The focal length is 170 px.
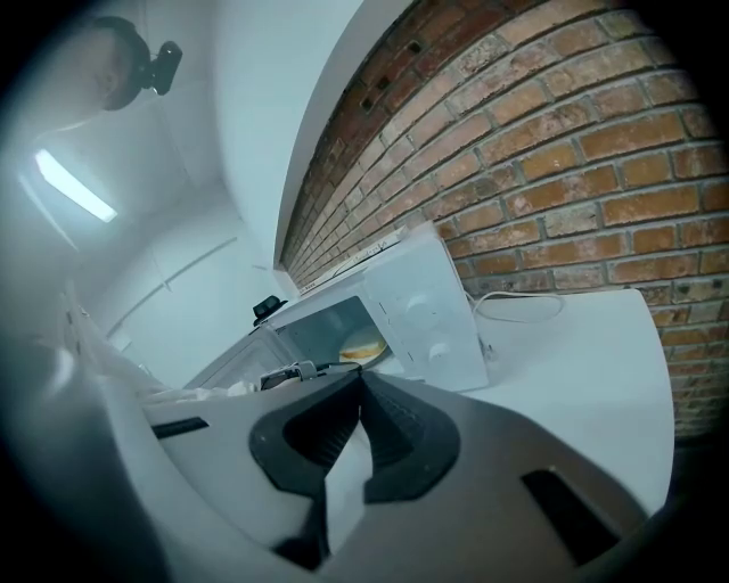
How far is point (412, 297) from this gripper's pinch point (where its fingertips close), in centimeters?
11.7

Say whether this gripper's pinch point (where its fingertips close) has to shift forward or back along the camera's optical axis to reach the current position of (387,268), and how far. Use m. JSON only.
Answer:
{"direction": "forward", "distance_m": 0.089}

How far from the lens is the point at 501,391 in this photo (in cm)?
20.0

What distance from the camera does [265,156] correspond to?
1.946ft

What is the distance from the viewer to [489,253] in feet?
1.18

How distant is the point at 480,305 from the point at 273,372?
1.641 feet

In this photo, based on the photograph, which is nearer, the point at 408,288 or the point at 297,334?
the point at 408,288

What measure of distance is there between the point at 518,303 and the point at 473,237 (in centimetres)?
19.4

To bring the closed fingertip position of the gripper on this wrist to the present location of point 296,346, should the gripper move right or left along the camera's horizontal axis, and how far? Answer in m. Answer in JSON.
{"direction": "left", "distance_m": 0.184}

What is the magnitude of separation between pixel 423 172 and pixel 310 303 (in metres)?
0.40

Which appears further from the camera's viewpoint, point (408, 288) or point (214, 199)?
point (214, 199)

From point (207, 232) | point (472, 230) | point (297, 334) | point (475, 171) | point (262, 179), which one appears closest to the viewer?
point (475, 171)

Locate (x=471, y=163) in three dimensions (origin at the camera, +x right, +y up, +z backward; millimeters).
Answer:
(219, 263, -278)

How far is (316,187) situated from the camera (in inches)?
28.10

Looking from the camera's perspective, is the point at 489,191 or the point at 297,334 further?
the point at 297,334

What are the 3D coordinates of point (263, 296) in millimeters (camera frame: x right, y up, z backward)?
(-1441, -101, -2235)

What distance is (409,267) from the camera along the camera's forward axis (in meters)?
0.18

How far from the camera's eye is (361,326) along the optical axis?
60.4 cm

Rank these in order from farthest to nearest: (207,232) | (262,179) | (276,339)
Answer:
(207,232)
(262,179)
(276,339)

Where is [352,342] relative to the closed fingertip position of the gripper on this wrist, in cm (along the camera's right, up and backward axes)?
(-2.7, -8.7, -33.7)

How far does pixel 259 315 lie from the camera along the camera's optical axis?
182.0 centimetres

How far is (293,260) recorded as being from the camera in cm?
168.8

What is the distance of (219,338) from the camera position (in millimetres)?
1888

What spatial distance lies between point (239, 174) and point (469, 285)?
1.74 m

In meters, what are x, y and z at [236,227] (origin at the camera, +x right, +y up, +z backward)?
(-1.859, 0.899, -2.066)

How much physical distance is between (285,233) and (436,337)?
1.35 metres

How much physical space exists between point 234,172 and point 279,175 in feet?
3.94
